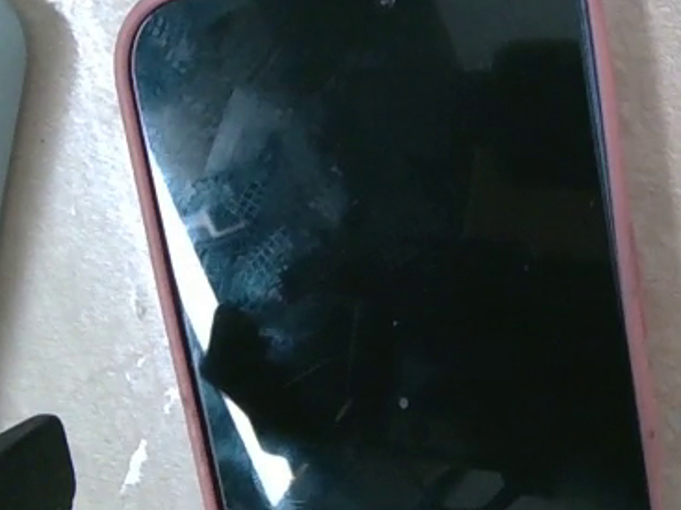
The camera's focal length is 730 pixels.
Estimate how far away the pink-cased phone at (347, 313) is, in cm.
11.6
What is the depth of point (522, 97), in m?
0.109
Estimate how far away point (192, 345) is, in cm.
12.2
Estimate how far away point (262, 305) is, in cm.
12.0
